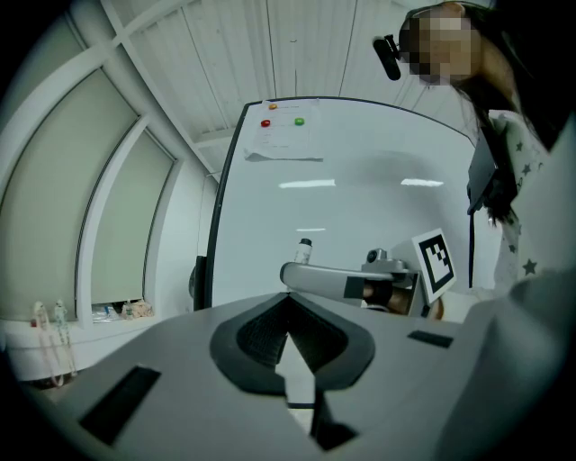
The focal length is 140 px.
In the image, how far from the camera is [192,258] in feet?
5.80

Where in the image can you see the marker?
(304, 250)

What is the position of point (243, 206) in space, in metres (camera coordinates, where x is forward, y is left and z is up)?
(0.271, 0.093, 0.048)

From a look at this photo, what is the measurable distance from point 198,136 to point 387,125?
232.0 centimetres

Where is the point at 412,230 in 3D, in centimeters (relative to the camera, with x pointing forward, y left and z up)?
(20.2, -23.2, -0.2)

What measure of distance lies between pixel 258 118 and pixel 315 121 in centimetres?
17.3

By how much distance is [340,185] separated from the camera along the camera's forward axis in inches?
9.67

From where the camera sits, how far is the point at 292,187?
261 mm

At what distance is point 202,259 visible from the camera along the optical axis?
0.24m

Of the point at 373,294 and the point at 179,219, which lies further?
the point at 179,219

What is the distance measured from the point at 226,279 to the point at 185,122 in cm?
220.6

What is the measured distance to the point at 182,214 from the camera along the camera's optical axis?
5.286 ft

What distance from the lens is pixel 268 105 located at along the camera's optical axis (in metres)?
0.35

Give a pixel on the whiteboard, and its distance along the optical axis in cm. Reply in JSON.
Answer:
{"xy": [359, 198], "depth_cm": 23.4}

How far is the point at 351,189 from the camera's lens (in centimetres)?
24.1

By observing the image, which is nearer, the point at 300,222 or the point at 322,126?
the point at 300,222

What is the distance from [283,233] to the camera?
24.3 cm

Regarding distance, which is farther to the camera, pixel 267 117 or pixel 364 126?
pixel 267 117

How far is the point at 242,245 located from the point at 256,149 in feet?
0.75
